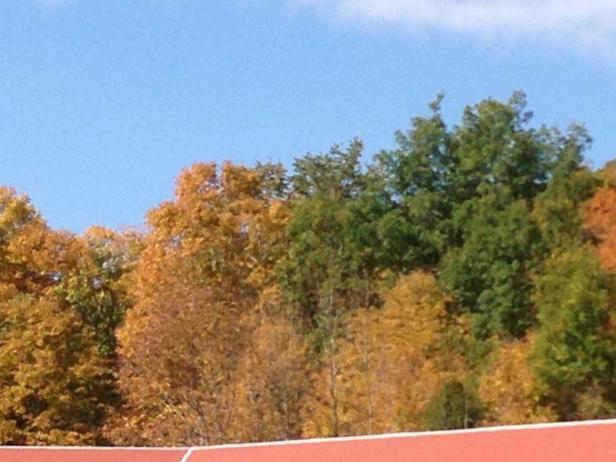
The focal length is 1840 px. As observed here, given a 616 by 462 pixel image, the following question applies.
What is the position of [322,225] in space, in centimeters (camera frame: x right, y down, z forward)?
(58, -23, 7633)

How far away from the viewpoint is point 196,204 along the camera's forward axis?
72.9 meters

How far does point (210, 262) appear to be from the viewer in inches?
2853

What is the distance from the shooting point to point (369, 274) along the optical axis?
77.9 metres

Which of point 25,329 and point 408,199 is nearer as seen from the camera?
point 25,329

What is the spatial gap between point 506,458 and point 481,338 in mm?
24583

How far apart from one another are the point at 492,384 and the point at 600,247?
7.82 meters

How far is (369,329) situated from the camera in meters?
70.2

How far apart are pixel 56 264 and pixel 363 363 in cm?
1295

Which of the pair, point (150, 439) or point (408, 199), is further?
point (408, 199)

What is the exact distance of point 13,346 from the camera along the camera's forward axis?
217ft

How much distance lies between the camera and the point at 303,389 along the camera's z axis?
2713 inches

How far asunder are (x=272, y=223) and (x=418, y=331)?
8767 mm

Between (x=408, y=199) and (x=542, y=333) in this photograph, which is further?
(x=408, y=199)

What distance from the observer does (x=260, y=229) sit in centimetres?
7521

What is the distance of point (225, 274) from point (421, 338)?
842 cm

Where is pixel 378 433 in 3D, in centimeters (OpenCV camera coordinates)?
(246, 705, 6418)

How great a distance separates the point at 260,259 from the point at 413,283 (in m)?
6.53

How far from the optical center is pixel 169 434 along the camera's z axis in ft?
220

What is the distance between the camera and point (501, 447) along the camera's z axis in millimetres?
47844

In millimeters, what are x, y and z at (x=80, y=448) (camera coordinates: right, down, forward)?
(-6652, 6366, 53459)
